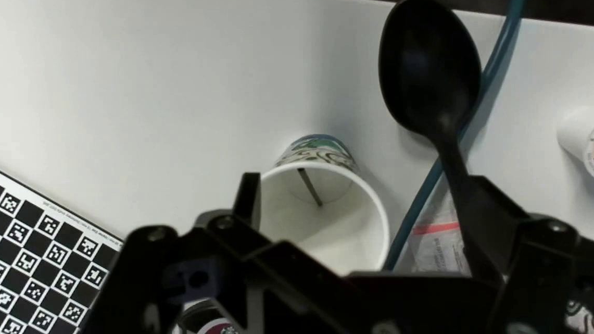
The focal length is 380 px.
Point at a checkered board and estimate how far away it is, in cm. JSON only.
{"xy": [33, 254], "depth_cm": 35.3}
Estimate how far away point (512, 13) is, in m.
0.264
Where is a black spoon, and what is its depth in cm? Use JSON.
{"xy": [428, 54], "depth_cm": 24.3}
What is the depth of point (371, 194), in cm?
19.9
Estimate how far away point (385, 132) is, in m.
0.303
